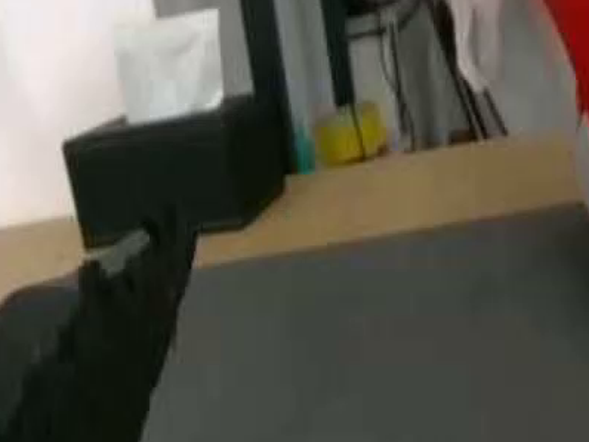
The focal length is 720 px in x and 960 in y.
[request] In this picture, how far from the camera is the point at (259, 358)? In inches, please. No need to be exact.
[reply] 21 in.
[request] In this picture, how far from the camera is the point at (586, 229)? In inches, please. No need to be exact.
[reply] 22 in.
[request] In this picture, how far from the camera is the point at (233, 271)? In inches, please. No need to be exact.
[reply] 27 in.
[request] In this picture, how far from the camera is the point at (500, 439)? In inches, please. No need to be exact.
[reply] 14 in.
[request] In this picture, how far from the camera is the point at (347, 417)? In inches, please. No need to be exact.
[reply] 17 in.
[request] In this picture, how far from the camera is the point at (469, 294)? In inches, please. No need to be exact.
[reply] 20 in.
